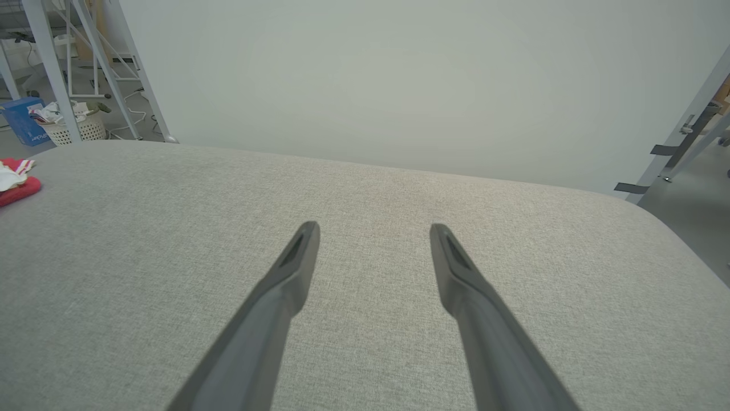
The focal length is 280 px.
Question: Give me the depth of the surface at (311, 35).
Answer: Estimated at 54.7 centimetres.

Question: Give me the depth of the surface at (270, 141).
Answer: Estimated at 72.3 centimetres.

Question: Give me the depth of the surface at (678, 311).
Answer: Estimated at 25.5 centimetres.

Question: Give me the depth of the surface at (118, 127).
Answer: Estimated at 140.2 centimetres.

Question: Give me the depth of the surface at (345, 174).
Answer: Estimated at 43.0 centimetres.

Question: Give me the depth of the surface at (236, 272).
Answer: Estimated at 26.3 centimetres.

